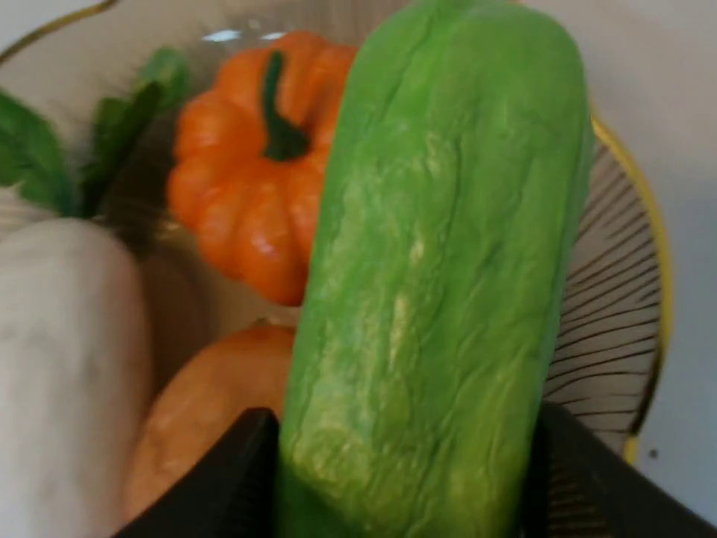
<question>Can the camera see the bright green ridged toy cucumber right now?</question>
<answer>yes</answer>
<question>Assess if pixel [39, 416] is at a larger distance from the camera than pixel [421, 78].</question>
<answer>yes</answer>
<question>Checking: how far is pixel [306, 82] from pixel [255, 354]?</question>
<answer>roughly 79 millimetres</answer>
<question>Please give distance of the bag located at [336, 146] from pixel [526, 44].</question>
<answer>I can't tell, because I don't see any bag.</answer>
